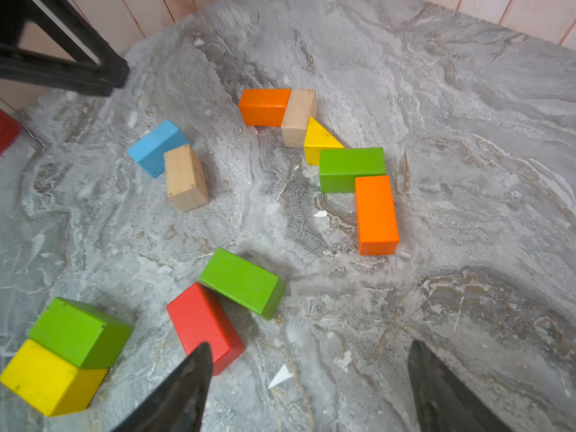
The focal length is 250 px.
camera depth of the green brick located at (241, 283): 188 millimetres
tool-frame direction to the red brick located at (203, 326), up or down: down
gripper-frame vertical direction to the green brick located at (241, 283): down
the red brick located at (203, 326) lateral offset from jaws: left: 80 millimetres
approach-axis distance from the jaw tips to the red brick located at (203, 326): 63 millimetres
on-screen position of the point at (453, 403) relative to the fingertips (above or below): below
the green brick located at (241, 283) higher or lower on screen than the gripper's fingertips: higher
